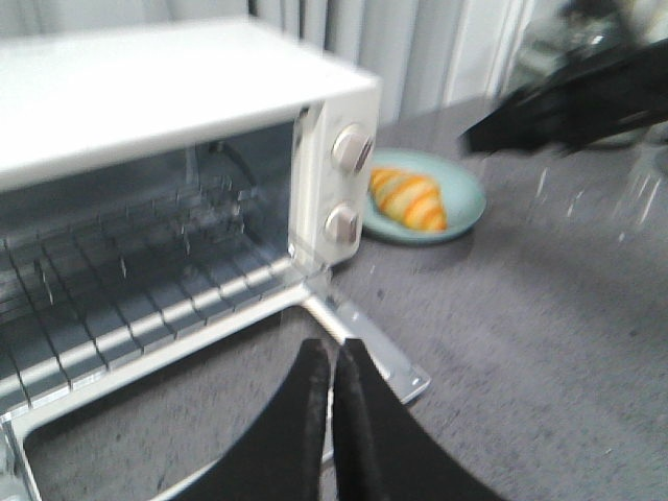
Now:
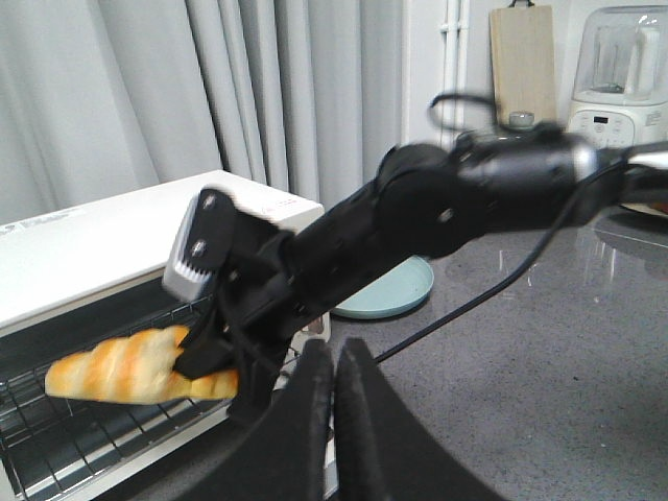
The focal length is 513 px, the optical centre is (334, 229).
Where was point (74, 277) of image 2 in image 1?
[52, 135]
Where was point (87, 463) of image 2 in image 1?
[61, 367]
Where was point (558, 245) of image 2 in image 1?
[617, 174]
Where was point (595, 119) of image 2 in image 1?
out of view
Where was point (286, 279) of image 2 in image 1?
moved
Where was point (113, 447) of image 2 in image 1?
[94, 350]
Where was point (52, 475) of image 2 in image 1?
[18, 377]
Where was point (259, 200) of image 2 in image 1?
[299, 68]
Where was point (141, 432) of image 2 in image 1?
[131, 335]
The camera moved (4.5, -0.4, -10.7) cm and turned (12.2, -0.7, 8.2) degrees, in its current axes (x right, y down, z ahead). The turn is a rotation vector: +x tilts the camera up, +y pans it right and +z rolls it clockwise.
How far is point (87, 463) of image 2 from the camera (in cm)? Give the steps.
Same point in image 1: (61, 367)
Lens distortion: small
Without the rotation = (61, 367) rotated by (-12.2, 0.7, -8.2) degrees = (76, 534)
Parallax in y = 534 - 463 = 71 px
Pixels from centre = 534 - 229 = 305 px
Depth = (focal length * move down - pixels from centre * move ahead) / parallax = (513 * (-0.4) - 305 * (-10.7)) / 71 = (-205.2 - (-3263.5)) / 71 = 3058.3 / 71 = 43.1 cm
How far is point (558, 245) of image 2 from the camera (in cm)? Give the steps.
Same point in image 1: (617, 174)
Lens distortion: small
Without the rotation = (617, 174) rotated by (-12.2, 0.7, -8.2) degrees = (620, 243)
Parallax in x = 620 - 558 = 62 px
Pixels from centre = 620 - 334 = 286 px
Depth = (focal length * move right - pixels from centre * move ahead) / parallax = (513 * 4.5 - 286 * (-10.7)) / 62 = (2308.5 - (-3060.2)) / 62 = 5368.7 / 62 = 86.6 cm
